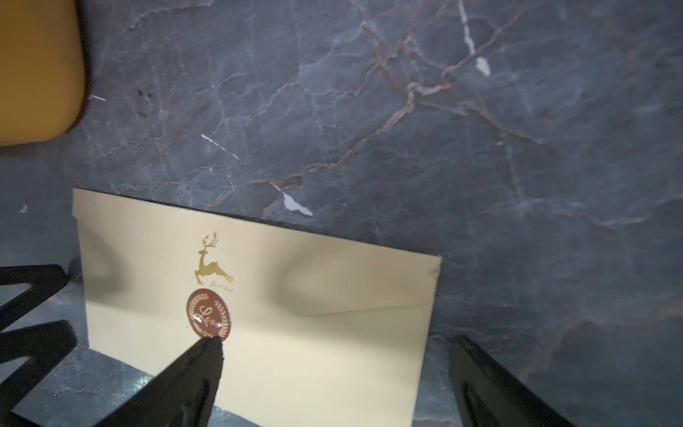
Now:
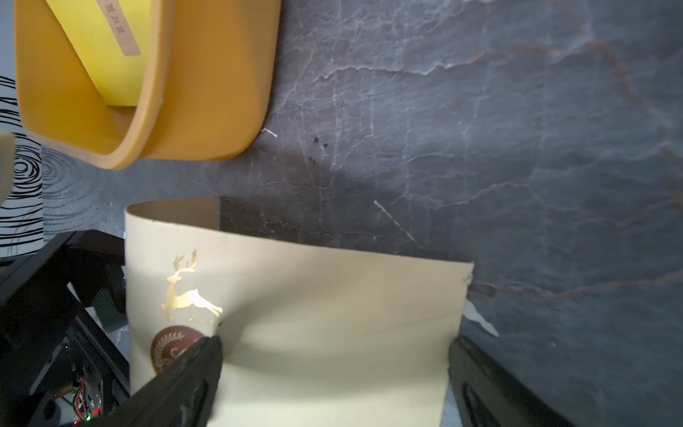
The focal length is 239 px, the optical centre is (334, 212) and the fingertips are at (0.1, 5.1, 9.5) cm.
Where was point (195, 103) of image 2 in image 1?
out of view
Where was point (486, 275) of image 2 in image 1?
[293, 167]
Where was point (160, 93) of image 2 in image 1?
out of view
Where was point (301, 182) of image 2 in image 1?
[138, 139]
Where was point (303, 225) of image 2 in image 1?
[151, 181]
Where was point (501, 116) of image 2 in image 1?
[269, 28]
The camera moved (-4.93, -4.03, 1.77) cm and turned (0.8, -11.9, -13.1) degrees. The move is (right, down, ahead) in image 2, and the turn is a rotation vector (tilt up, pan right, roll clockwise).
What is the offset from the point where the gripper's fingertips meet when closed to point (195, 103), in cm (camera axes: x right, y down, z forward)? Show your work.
In image 1: out of view, so can't triangulate
Depth ≈ 10.6 cm
Right of the camera ≈ -6.2 cm
Down from the camera ≈ -4.5 cm
Offset = (right, down, depth) − fingertips = (-6.2, -4.5, 10.6) − (0.1, 5.1, 9.5) = (-6.3, -9.6, 1.1) cm
Between the fingers? no
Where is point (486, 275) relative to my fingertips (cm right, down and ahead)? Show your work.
In image 1: (293, 167)
Lens distortion: small
With the camera's turn undone = (293, 167) rotated by (-0.8, 11.9, 13.1) degrees = (353, 168)
Parallax in x = 353 − 486 = -133 px
Pixels from centre = 353 − 334 = 19 px
Depth = (focal length × move right − pixels from centre × move ahead) / parallax = (239 × (-4.93) − 19 × 1.77) / (-133) = (-1178.27 − 33.63) / (-133) = -1211.9 / (-133) = 9.1 cm
Right of the camera ≈ 5.8 cm
Down from the camera ≈ 2.2 cm
Offset = (right, down, depth) − fingertips = (5.8, 2.2, 9.1) − (0.1, 5.1, 9.5) = (5.7, -2.9, -0.4) cm
Between the fingers? no
